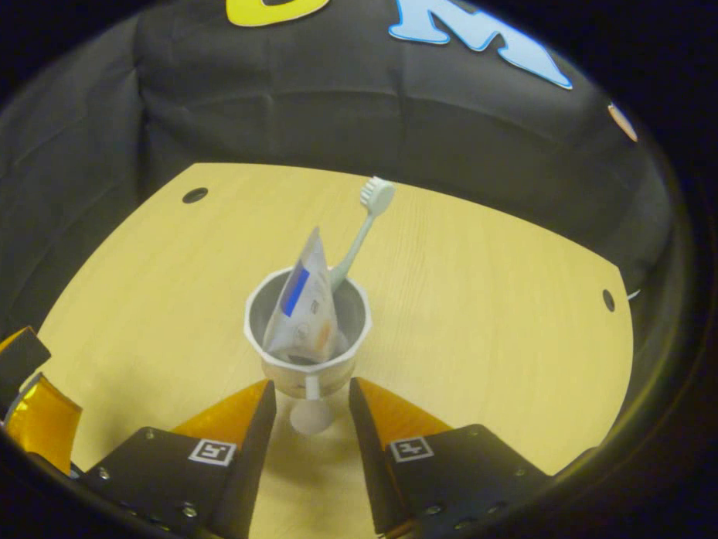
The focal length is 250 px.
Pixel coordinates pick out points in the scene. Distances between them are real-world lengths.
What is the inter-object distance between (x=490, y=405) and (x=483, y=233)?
33.9 cm

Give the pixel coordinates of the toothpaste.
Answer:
(299, 302)

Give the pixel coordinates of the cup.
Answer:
[349,318]

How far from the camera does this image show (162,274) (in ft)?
1.010

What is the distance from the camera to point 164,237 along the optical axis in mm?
357

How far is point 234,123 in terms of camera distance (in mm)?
465

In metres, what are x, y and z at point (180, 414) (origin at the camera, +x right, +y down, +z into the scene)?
(-0.203, 0.200, 0.187)

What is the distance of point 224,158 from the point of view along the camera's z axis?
0.554 m

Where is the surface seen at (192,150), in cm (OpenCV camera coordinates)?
(-45.4, -40.4, 51.6)

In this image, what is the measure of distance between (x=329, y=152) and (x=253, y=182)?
18.5cm

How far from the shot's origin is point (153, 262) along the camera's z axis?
0.320 m

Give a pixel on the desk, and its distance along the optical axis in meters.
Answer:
(473,302), 0.334 meters

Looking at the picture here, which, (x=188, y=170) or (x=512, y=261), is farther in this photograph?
(x=188, y=170)

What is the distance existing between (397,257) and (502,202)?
0.994ft

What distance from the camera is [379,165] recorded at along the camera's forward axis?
0.489 m

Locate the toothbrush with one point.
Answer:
(379, 197)

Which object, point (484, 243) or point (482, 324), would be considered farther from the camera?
point (484, 243)

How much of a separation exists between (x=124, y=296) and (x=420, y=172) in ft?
2.044

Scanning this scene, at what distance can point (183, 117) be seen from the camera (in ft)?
1.349

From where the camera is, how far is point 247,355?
0.255 m
